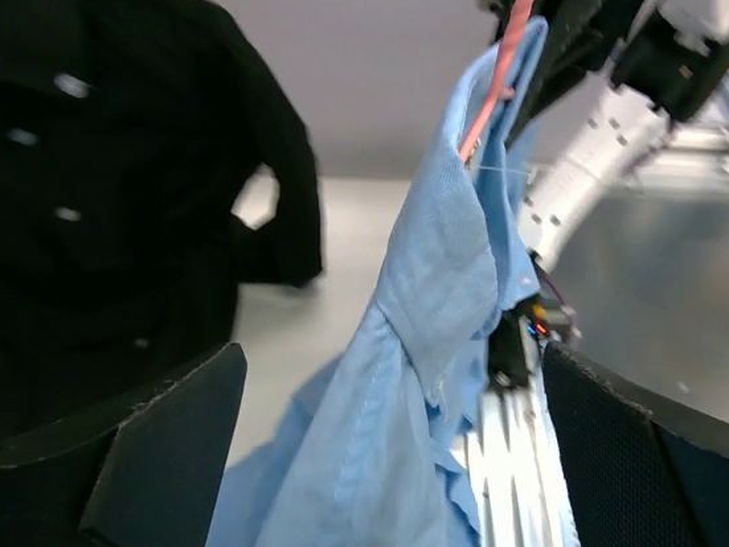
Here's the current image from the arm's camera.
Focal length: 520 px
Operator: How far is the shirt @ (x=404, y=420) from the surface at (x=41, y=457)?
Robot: 4.2 inches
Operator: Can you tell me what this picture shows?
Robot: A gripper's dark fingers are in the foreground near a light blue piece of cloth held up by another robotic arm, with a black buttoned garment lying on a pale surface to the left.
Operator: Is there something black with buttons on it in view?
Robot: Yes, on the left side.
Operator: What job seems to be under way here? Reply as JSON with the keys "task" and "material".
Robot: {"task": "handling or lifting a garment with robot grippers", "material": "light blue cloth"}
